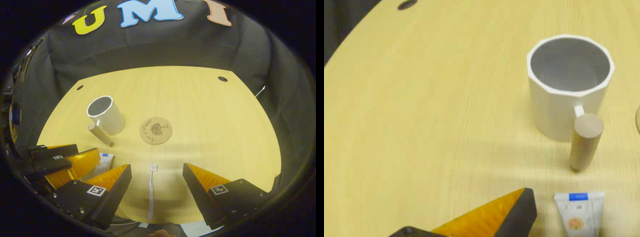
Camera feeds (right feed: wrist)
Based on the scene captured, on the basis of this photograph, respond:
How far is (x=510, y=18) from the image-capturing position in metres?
0.381

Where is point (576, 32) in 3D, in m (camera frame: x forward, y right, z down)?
(0.333, 0.148, -0.162)

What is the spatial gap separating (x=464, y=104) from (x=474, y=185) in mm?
116

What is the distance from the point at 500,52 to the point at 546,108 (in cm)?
17.0

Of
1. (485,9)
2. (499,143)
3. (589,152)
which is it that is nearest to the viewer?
(589,152)

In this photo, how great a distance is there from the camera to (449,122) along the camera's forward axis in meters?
0.296

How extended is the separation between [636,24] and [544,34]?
18.6 centimetres

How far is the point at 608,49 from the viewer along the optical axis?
11.95 inches

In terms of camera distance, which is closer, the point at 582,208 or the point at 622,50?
the point at 582,208

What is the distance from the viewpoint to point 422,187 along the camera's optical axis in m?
0.261

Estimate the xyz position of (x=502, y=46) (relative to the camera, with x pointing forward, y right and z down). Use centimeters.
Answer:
(34.7, 2.7, -12.6)

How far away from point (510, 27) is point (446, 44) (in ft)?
0.377

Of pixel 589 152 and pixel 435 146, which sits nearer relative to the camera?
pixel 589 152

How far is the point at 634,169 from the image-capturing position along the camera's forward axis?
0.211 metres

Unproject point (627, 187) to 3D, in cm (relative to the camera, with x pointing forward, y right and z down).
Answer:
(20.3, 14.6, 9.2)

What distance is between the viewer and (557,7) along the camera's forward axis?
37.6cm

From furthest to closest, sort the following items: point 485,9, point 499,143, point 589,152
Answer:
point 485,9 → point 499,143 → point 589,152

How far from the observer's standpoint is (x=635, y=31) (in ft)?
1.025

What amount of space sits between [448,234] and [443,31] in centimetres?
37.9

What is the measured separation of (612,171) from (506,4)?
0.389m

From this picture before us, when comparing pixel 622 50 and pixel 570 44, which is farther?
pixel 622 50

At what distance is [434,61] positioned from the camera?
0.363 m

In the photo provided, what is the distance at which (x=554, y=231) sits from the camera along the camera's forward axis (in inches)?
8.25
